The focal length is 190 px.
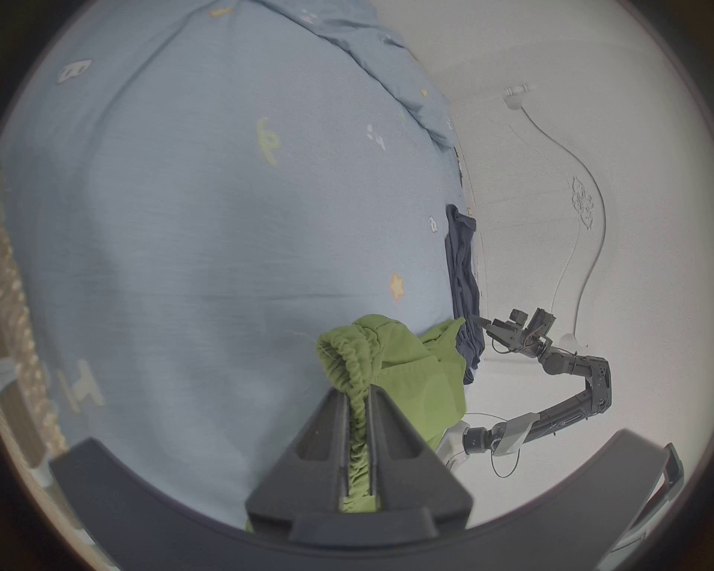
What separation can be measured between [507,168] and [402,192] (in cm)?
83.0

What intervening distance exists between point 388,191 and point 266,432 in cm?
32.5

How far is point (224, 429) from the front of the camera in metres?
0.098

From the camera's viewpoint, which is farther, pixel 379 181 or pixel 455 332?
pixel 455 332

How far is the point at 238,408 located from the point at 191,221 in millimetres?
131

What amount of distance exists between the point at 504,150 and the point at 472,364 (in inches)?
39.13

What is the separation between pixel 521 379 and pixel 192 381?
3.584 ft

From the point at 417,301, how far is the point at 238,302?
27.1cm

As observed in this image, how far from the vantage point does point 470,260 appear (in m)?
0.587

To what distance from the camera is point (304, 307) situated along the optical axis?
0.158 metres

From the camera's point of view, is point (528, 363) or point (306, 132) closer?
point (306, 132)

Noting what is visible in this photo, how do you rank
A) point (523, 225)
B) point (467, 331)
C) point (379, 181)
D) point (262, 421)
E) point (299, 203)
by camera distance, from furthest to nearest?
point (523, 225), point (467, 331), point (379, 181), point (299, 203), point (262, 421)

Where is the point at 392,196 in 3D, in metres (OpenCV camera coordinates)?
(0.056, -0.141, 0.284)

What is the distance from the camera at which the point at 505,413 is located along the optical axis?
0.687m

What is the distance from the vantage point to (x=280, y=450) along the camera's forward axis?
124 mm

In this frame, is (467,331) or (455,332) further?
(467,331)

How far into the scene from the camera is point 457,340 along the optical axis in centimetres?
47.8

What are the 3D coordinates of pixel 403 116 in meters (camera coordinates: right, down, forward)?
(0.117, -0.423, 0.380)

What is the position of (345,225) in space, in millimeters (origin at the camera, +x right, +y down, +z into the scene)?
(-12, -65, 201)

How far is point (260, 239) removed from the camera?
13.2cm

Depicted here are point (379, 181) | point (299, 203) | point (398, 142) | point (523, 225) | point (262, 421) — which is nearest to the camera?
point (262, 421)

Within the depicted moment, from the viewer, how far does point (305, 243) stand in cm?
16.3

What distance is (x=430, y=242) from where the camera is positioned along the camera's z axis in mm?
390
